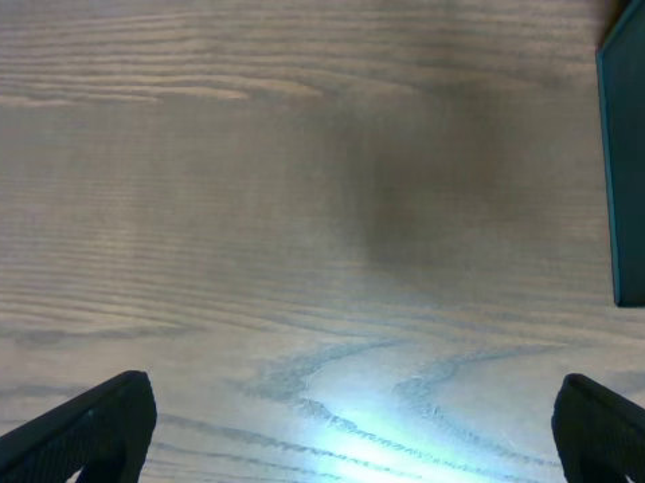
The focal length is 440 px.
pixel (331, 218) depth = 0.32 meters.
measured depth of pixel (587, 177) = 0.29 meters.
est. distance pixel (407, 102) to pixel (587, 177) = 0.14 meters.
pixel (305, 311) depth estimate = 0.31 meters.
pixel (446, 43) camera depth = 0.32 meters.
